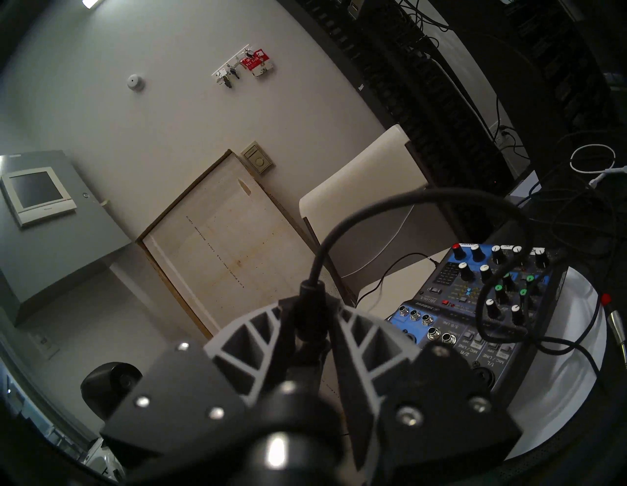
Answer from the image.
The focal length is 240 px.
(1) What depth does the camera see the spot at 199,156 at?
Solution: 41.2 inches
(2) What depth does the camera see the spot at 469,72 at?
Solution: 40.5 inches
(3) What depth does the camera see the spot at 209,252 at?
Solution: 40.5 inches
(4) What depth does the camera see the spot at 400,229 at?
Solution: 47.4 inches
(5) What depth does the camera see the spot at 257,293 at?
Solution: 40.3 inches
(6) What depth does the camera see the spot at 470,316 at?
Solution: 8.4 inches
